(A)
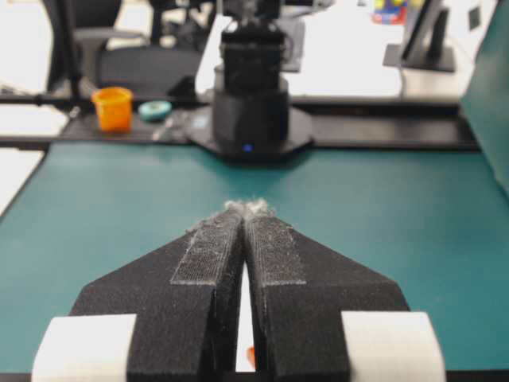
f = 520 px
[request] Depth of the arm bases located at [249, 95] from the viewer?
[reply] 0.742 m
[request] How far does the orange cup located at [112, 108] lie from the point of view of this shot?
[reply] 0.829 m
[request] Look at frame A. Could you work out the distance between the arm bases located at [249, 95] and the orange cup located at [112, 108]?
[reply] 0.237 m
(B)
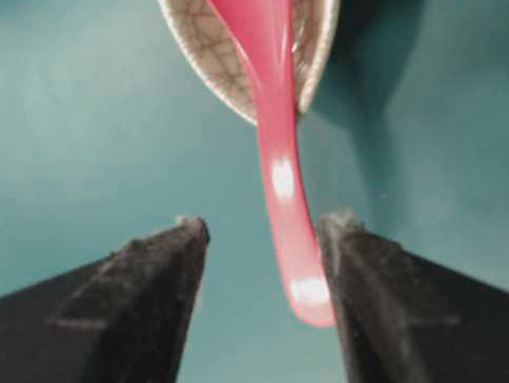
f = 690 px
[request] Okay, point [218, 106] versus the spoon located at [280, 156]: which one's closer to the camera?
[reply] the spoon located at [280, 156]
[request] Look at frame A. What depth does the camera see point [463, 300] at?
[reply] 0.541 m
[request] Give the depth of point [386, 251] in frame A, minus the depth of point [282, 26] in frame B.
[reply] 0.413 m
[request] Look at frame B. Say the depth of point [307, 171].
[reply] 0.229 m
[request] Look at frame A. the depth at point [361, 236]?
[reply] 0.633 m
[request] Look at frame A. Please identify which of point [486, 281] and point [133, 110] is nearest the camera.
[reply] point [486, 281]
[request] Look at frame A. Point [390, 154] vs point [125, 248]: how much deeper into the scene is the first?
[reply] 0.222 m
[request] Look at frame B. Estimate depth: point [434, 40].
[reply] 0.200 m
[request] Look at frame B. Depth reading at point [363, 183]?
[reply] 0.219 m
